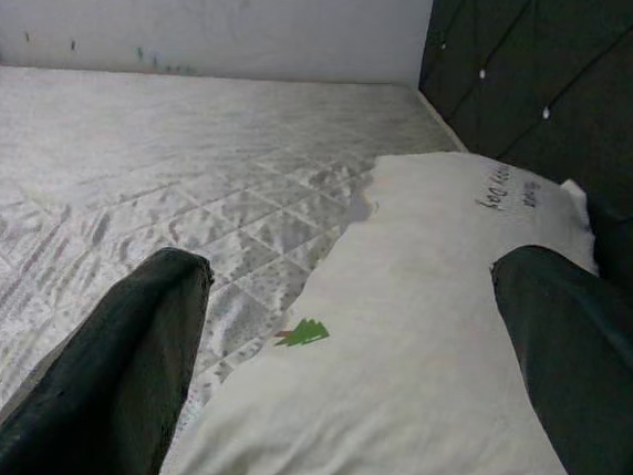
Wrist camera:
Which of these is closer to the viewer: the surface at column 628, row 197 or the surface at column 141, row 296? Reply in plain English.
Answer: In the comparison between the surface at column 628, row 197 and the surface at column 141, row 296, the closer to the camera is the surface at column 141, row 296.
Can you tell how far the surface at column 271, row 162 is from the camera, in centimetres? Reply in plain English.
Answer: The surface at column 271, row 162 appears at a camera distance of 89.6cm.
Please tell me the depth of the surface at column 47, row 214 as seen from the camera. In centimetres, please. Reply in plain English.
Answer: Looking through the camera, the surface at column 47, row 214 is about 71.1cm away.
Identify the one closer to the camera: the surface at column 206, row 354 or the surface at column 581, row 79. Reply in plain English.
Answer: Checking the surface at column 206, row 354 against the surface at column 581, row 79, the one with less depth is the surface at column 206, row 354.
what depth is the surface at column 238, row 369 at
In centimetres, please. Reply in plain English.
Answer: The camera sees the surface at column 238, row 369 at a depth of 38.5cm.
